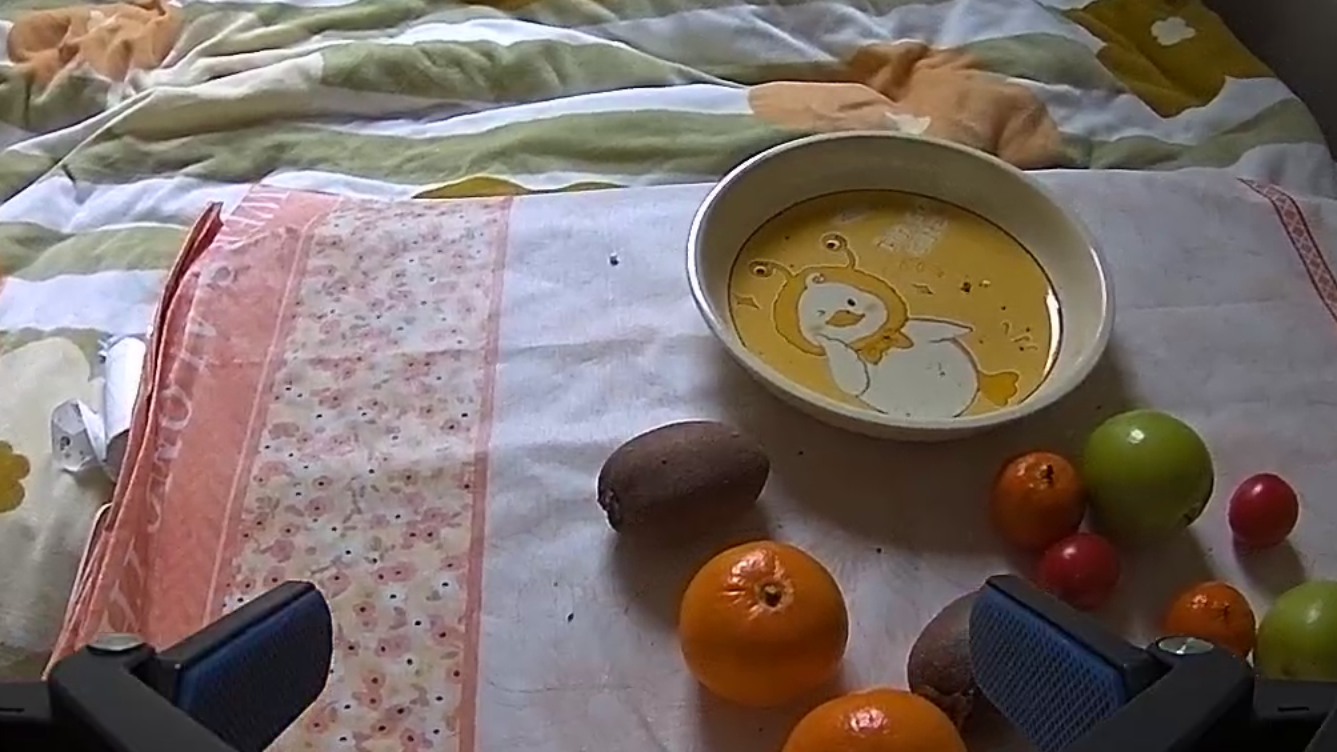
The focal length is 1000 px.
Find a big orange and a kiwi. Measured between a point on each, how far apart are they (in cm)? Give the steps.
Big orange: pixel (765, 626), depth ≈ 31.6 cm
Kiwi: pixel (691, 475), depth ≈ 36.7 cm
Gap across the image ≈ 5.0 cm
Depth gap = 36.7 - 31.6 = 5.1 cm
Distance = √(gap across the image² + depth gap²) = √(5.0² + 5.1²) = 7.1 cm
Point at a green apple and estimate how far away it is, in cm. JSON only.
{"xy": [1143, 463], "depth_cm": 34.9}
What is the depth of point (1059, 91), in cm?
86.9
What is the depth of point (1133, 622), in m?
0.350
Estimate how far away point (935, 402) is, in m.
0.420
